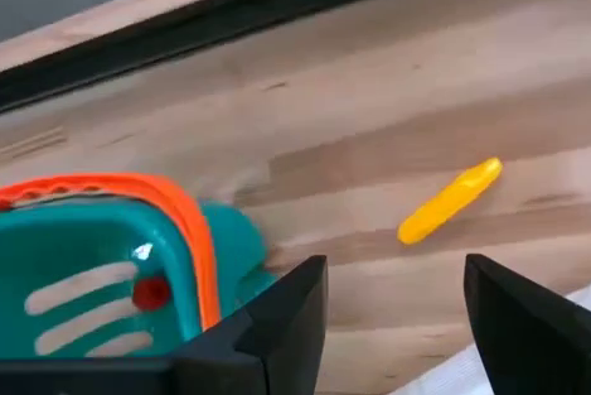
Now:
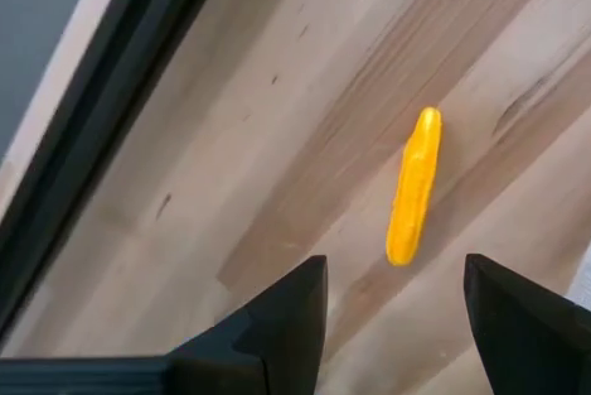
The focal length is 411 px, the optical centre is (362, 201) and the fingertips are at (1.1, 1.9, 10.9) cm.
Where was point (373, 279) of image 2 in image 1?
[374, 239]
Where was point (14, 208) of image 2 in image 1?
[180, 12]
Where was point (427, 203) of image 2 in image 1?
[450, 217]
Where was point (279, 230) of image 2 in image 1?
[339, 161]
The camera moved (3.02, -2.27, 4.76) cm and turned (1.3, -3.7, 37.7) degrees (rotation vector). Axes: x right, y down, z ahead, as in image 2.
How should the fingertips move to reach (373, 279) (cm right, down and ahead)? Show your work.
In image 1: (374, 239)
Lens distortion: small
Corrected for the turn = (374, 239) rotated by (-1.3, 3.7, -37.7) degrees = (423, 224)
Disparity in y = 224 − 279 = -55 px
Pixels from centre = 224 − 201 = 23 px
Depth = (focal length × move down − pixels from centre × move ahead) / disparity = (411 × (-2.27) − 23 × 4.76) / (-55) = (-932.97 − 109.48) / (-55) = -1042.45 / (-55) = 19.0 cm
Right of the camera = (x − centre x) × depth / focal length = (373 − 362) × 19.0 / 411 = 0.5 cm
Down from the camera = (y − centre y) × depth / focal length = (279 − 201) × 19.0 / 411 = 3.6 cm
From the fingertips = (right, down, depth) − fingertips = (0.5, 3.6, 19.0) − (1.1, 1.9, 10.9) = (-0.6, 1.7, 8.1) cm
Would the fingertips close on that exact spot? no
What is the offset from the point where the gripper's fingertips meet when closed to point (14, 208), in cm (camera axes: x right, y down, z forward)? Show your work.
In image 1: (180, 12)
Lens distortion: small
Corrected for the turn = (180, 12) rotated by (-1.3, 3.7, -37.7) degrees = (140, 165)
Disparity in x = 140 − 14 = 126 px
Pixels from centre = 140 − 362 = -222 px
Depth = (focal length × move right − pixels from centre × move ahead) / disparity = (411 × 3.02 − (-222) × 4.76) / 126 = (1241.22 − (-1056.72)) / 126 = 2297.94 / 126 = 18.2 cm
Right of the camera ≈ -15.7 cm
Down from the camera ≈ 0.3 cm
From the fingertips = (right, down, depth) − fingertips = (-15.7, 0.3, 18.2) − (1.1, 1.9, 10.9) = (-16.8, -1.6, 7.3) cm
Would the fingertips close on that exact spot? no
